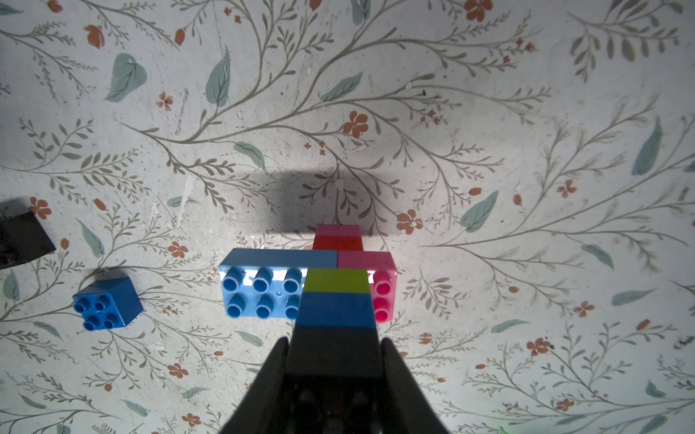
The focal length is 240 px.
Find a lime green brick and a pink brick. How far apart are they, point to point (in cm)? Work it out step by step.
Lime green brick: pixel (324, 281), depth: about 11.6 cm
Pink brick: pixel (327, 229), depth: about 17.4 cm
Difference in the image plane: about 1.9 cm
Depth difference = 17.4 - 11.6 = 5.8 cm
Distance = sqrt(difference in the image plane^2 + depth difference^2) = sqrt(1.9^2 + 5.8^2) = 6.1 cm
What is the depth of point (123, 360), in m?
0.229
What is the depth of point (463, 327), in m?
0.209
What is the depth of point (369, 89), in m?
0.154
